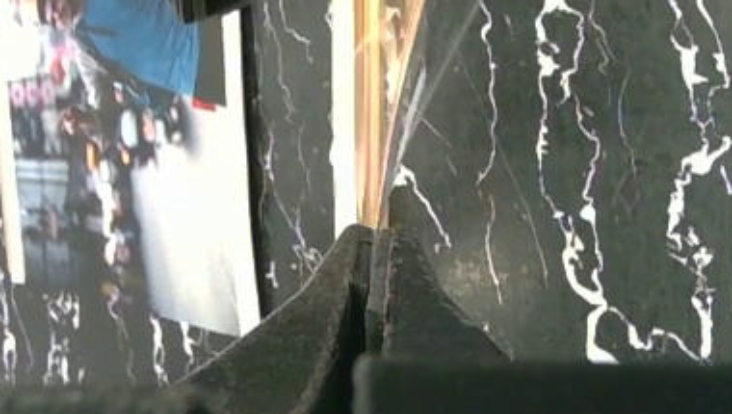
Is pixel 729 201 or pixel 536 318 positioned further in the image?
pixel 536 318

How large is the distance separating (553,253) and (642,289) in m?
0.044

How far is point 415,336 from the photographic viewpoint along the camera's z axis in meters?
0.092

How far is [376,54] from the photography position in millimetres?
435

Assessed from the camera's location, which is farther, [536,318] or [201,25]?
[201,25]

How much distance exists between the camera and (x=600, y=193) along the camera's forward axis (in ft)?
1.198

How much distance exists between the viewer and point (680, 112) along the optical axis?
1.101ft

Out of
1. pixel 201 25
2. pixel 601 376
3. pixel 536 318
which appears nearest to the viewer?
pixel 601 376

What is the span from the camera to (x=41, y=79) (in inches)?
25.42

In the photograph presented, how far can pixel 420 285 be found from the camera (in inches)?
4.33

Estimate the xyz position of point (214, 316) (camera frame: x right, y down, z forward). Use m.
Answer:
(-0.095, 0.069, 0.545)

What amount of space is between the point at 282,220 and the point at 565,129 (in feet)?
0.641

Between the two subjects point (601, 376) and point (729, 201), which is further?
point (729, 201)

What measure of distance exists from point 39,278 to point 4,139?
0.117 metres

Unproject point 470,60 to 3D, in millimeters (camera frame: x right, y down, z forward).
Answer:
(51, -71, 397)

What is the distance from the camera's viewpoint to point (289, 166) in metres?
0.489

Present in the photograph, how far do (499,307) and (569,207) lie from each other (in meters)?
0.065

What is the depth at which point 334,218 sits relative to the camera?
18.52 inches

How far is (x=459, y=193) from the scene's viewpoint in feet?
1.361

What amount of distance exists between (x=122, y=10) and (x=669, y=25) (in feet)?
1.234

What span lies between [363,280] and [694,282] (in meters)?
0.271

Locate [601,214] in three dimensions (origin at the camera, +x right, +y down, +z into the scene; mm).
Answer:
(105, 3, 367)

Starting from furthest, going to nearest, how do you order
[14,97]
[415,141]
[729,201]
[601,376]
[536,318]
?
[14,97], [415,141], [536,318], [729,201], [601,376]
